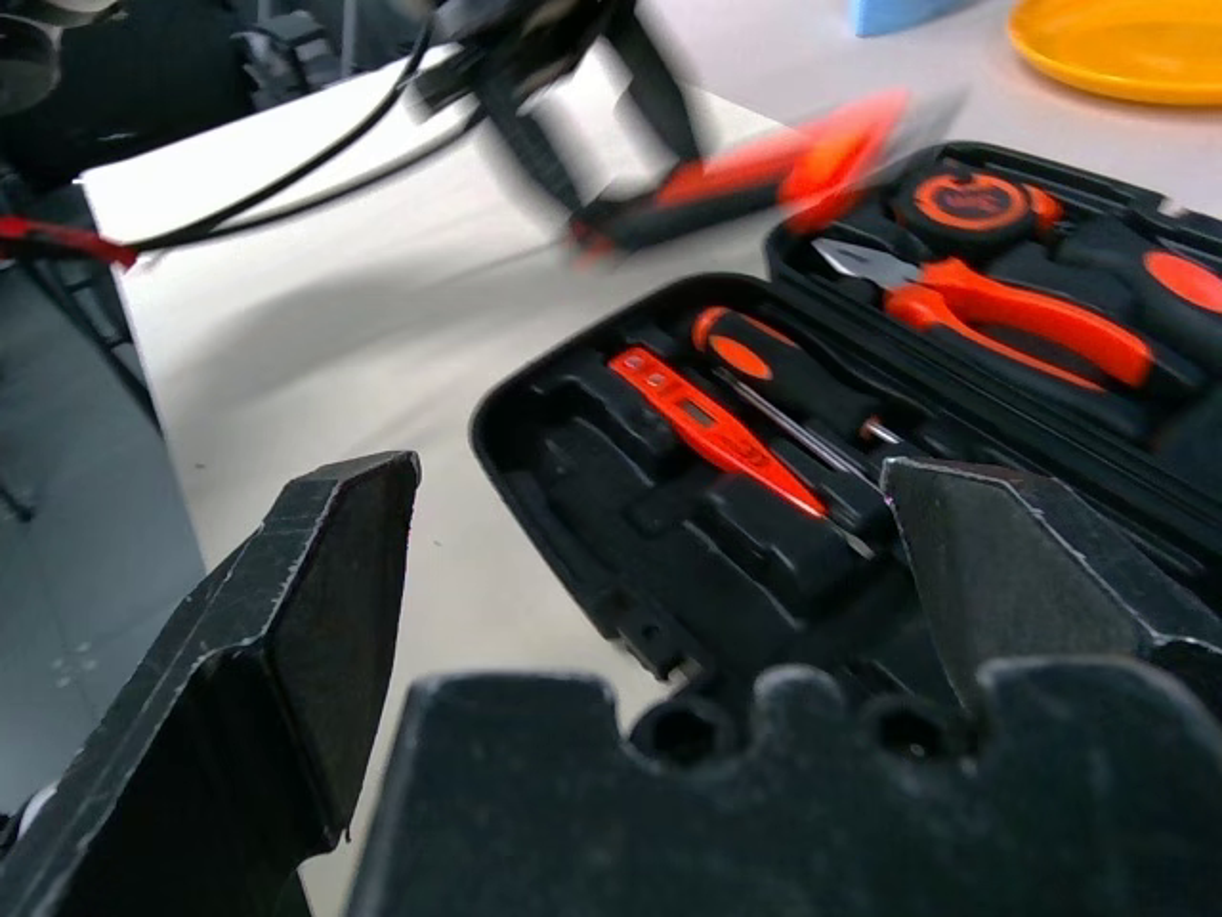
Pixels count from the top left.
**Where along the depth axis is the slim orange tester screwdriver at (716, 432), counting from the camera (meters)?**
0.255

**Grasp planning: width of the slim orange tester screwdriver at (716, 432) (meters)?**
0.018

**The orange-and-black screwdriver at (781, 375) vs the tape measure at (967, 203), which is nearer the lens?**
orange-and-black screwdriver

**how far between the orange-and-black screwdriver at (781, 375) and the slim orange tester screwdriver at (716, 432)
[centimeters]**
3.5

